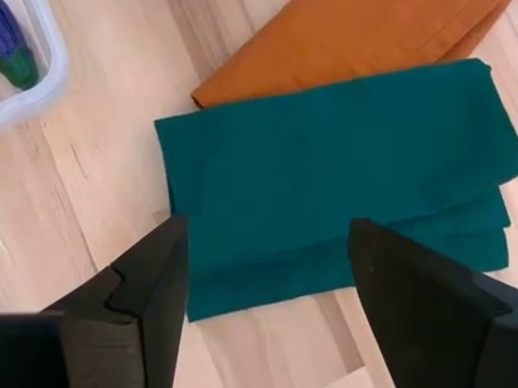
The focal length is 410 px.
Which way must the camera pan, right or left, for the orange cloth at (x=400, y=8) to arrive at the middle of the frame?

Right.

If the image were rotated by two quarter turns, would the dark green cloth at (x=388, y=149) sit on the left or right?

Left.

